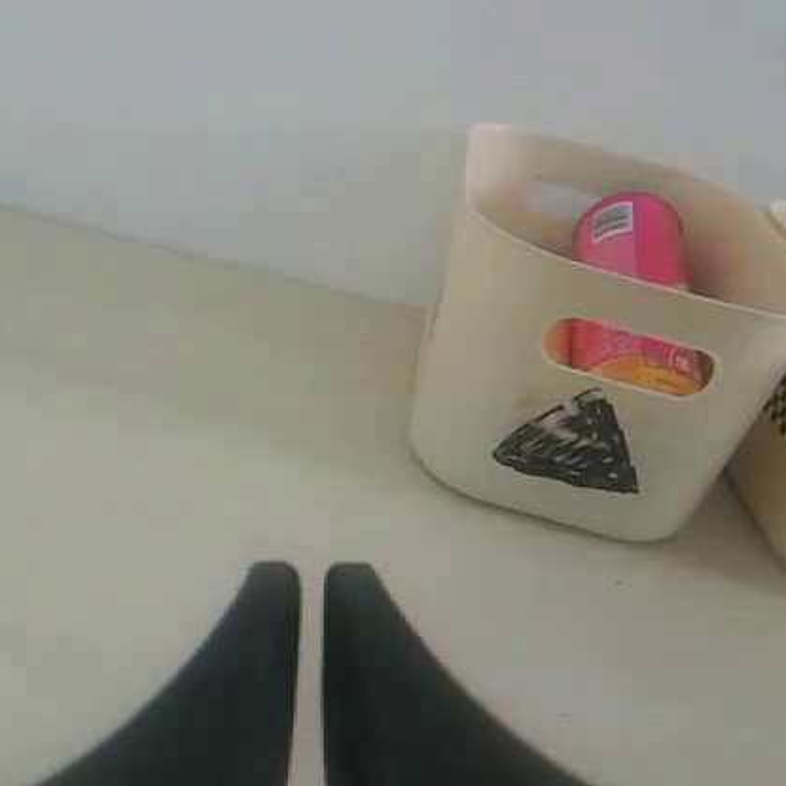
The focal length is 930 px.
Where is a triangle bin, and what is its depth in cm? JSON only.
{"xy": [472, 406], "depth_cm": 46.2}
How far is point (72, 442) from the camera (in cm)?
45.4
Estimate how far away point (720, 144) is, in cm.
61.2
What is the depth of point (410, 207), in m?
0.654
